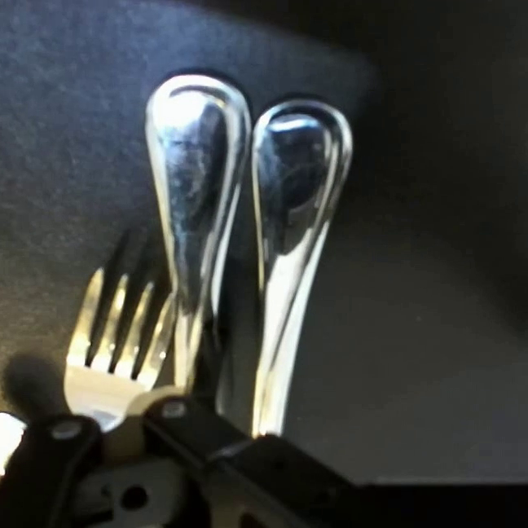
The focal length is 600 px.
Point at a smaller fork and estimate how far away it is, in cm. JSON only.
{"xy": [115, 367], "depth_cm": 16.8}
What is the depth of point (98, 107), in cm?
13.4
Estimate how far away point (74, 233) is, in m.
0.149
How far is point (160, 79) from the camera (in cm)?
13.1
